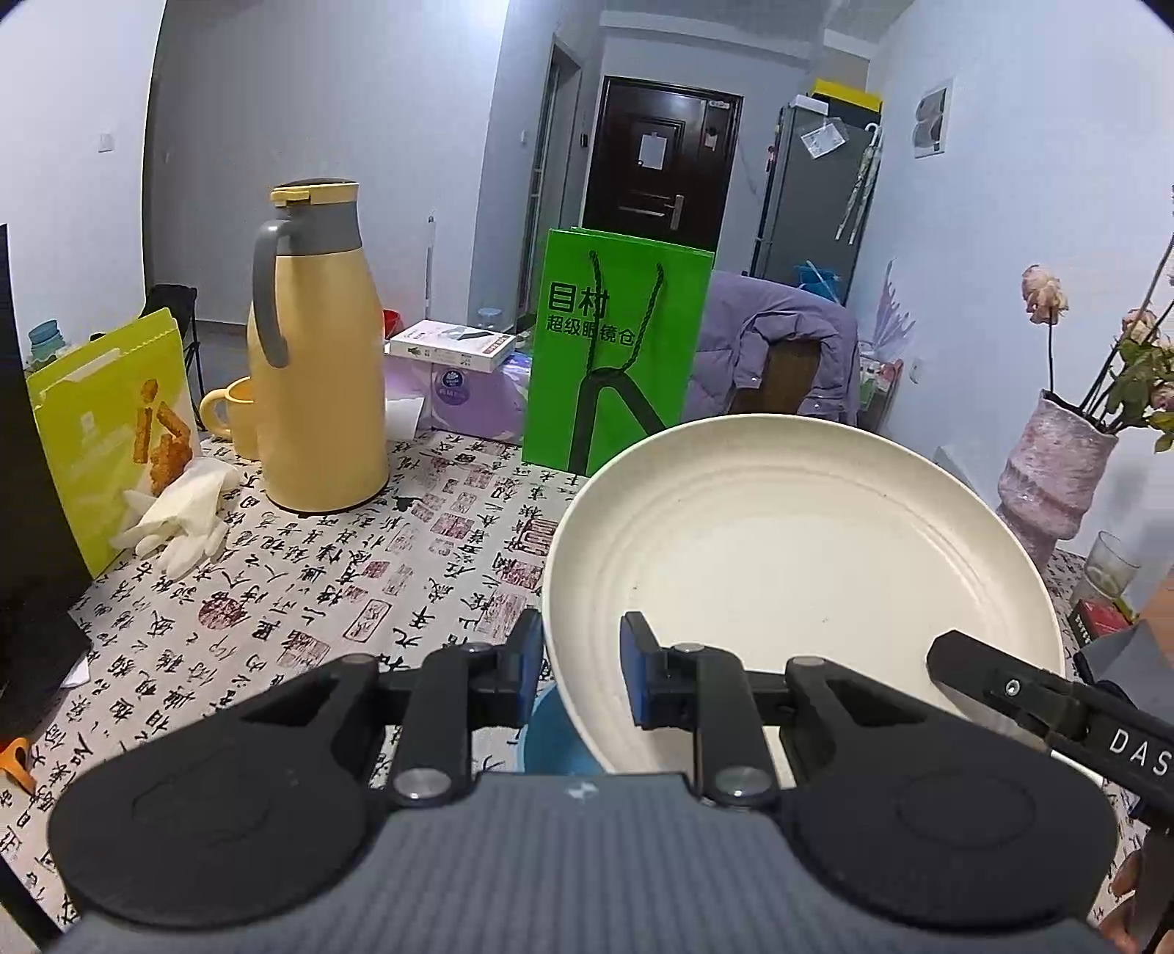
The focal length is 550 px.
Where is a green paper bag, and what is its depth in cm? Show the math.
Position in the image: (621, 303)
Endpoints: (534, 342), (690, 369)
Size in pixels = sqrt((690 - 534)^2 + (369 - 342)^2) = 158 px
Physical size: about 17.3 cm
Depth = focal length * physical size / size in pixels = 550 * 17.3 / 158 = 60.2 cm
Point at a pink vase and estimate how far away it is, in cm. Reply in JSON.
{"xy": [1054, 472], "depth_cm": 47.4}
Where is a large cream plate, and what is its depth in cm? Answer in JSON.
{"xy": [768, 538], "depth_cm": 21.1}
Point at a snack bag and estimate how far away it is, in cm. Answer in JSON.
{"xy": [136, 428], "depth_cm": 40.7}
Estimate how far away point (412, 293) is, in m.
2.797
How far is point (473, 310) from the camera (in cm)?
289.2
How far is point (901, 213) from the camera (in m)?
1.983
